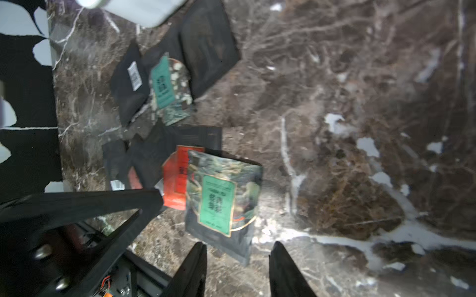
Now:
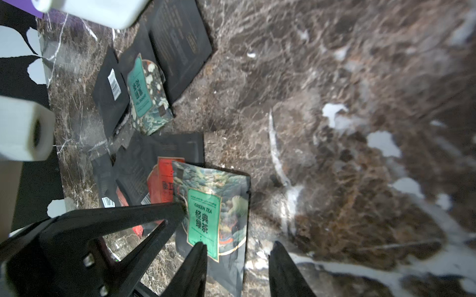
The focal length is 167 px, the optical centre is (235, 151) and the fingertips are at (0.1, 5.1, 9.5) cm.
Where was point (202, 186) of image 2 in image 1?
[218, 173]
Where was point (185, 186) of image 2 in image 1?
[201, 173]
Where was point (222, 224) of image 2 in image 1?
[236, 205]
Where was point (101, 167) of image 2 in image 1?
[113, 151]
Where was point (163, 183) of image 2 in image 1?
[179, 168]
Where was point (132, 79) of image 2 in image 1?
[156, 74]
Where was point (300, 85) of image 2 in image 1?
[309, 97]
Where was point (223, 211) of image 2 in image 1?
[237, 194]
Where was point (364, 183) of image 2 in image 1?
[352, 175]
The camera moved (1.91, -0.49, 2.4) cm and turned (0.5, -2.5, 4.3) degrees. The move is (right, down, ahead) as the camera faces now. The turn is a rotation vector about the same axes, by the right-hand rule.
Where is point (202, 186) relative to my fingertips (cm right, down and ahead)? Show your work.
Match in image 1: (218, 173)
Lens distortion: small
Corrected for the turn = (218, 173) rotated by (-0.5, 2.5, -4.3) degrees = (227, 175)
Parallax in x = 227 - 202 = 25 px
Pixels from centre = 227 - 235 = -8 px
Depth = (focal length × move right - pixels from centre × move ahead) / parallax = (167 × 1.91 - (-8) × 2.4) / 25 = (318.97 - (-19.2)) / 25 = 338.17 / 25 = 13.5 cm
Right of the camera ≈ -2.7 cm
Down from the camera ≈ 2.6 cm
Offset = (right, down, depth) - fingertips = (-2.7, 2.6, 13.5) - (0.1, 5.1, 9.5) = (-2.8, -2.5, 4.0) cm
Between the fingers? no
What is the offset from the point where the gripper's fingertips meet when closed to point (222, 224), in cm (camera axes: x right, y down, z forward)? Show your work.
Match in image 1: (236, 205)
Lens distortion: small
Corrected for the turn = (236, 205) rotated by (-0.5, 2.5, -4.3) degrees = (247, 206)
Parallax in x = 247 - 222 = 25 px
Pixels from centre = 247 - 235 = 12 px
Depth = (focal length × move right - pixels from centre × move ahead) / parallax = (167 × 1.91 - 12 × 2.4) / 25 = (318.97 - 28.8) / 25 = 290.17 / 25 = 11.6 cm
Right of the camera ≈ -0.9 cm
Down from the camera ≈ 4.7 cm
Offset = (right, down, depth) - fingertips = (-0.9, 4.7, 11.6) - (0.1, 5.1, 9.5) = (-1.0, -0.4, 2.1) cm
Between the fingers? no
